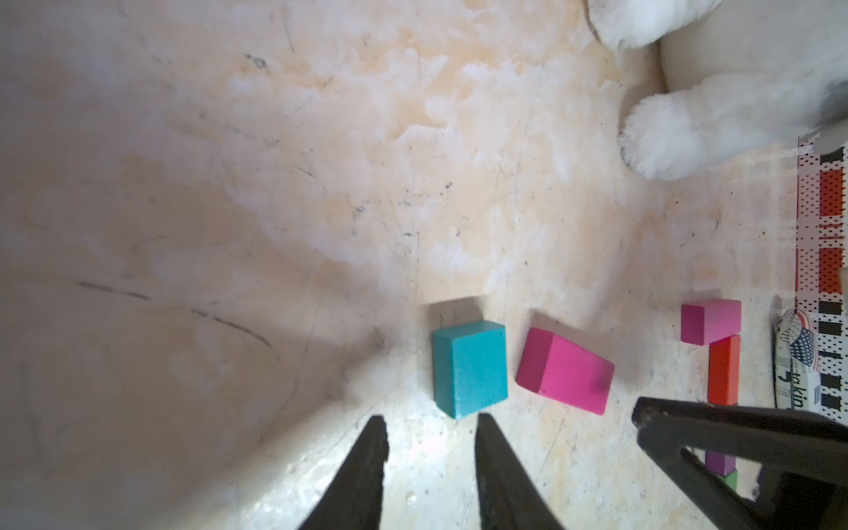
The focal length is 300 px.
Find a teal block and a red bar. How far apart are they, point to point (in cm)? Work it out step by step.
Teal block: pixel (471, 366), depth: about 11.8 cm
Red bar: pixel (724, 370), depth: about 27.0 cm
Gap in the image plane: about 25.9 cm
Depth gap = 27.0 - 11.8 = 15.2 cm
Distance = sqrt(gap in the image plane^2 + depth gap^2) = sqrt(25.9^2 + 15.2^2) = 30.0 cm
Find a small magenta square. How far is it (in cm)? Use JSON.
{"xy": [712, 328], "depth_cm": 24.4}
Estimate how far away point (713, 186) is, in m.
0.278
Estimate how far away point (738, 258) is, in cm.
31.7
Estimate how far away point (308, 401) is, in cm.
10.1
